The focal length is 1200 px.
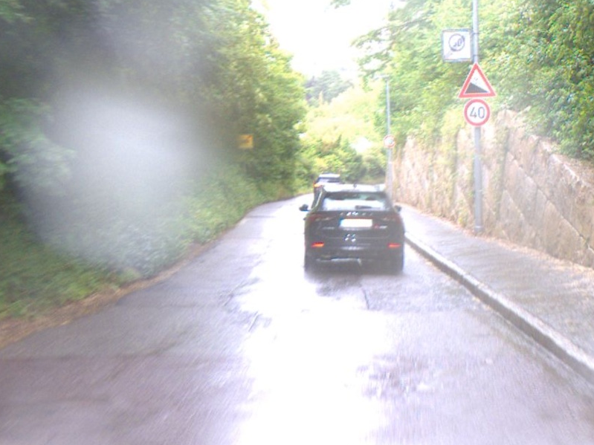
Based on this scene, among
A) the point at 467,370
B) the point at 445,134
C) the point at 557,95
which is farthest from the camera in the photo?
the point at 445,134

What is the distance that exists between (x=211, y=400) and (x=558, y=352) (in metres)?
3.59

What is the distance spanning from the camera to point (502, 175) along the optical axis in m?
25.4

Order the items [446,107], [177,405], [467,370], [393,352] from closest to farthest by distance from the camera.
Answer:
1. [177,405]
2. [467,370]
3. [393,352]
4. [446,107]

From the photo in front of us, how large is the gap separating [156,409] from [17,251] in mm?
6060

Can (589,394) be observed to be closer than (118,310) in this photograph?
Yes

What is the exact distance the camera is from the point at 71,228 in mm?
18021

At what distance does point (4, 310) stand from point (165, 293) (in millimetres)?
3513

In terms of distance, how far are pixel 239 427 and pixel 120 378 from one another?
2.23m

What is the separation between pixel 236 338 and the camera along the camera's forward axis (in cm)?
1161

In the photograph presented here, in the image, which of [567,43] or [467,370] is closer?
[467,370]

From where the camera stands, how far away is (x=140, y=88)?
71.8 ft

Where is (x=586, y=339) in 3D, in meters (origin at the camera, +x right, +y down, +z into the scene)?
(2.52, 0.97, 10.49)

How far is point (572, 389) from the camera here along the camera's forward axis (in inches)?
349

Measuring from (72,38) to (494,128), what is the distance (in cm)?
1540

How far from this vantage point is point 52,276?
1477 cm

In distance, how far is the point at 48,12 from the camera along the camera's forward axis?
1493cm

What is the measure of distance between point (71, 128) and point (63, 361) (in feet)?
33.2

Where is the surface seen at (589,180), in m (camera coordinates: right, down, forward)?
(4.28, -0.60, 17.53)

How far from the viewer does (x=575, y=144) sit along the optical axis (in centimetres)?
2028

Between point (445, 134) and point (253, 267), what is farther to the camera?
point (445, 134)

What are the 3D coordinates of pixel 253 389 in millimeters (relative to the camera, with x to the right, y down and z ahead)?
(-317, 1166, 8827)

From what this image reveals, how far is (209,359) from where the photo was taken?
408 inches
